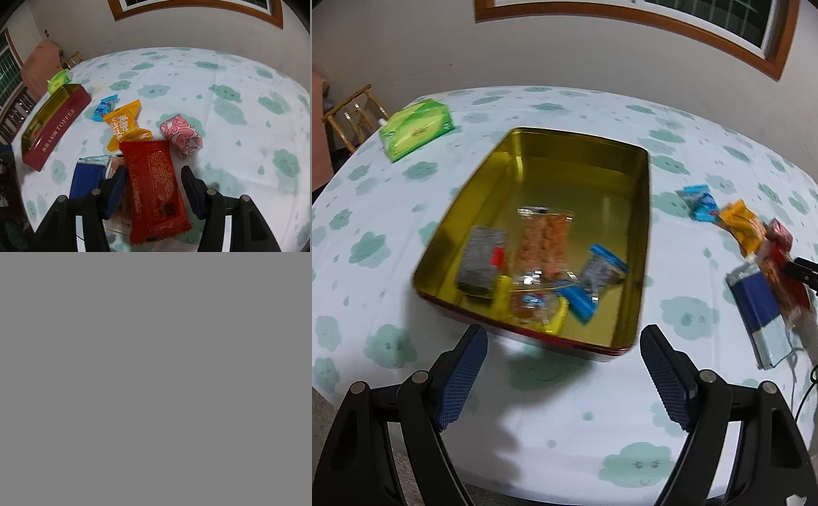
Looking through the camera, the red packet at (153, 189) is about 101 millimetres away.
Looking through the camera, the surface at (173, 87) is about 234 millimetres away.
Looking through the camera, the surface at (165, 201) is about 94 millimetres away.
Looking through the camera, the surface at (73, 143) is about 200 millimetres away.
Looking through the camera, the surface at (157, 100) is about 219 millimetres away.
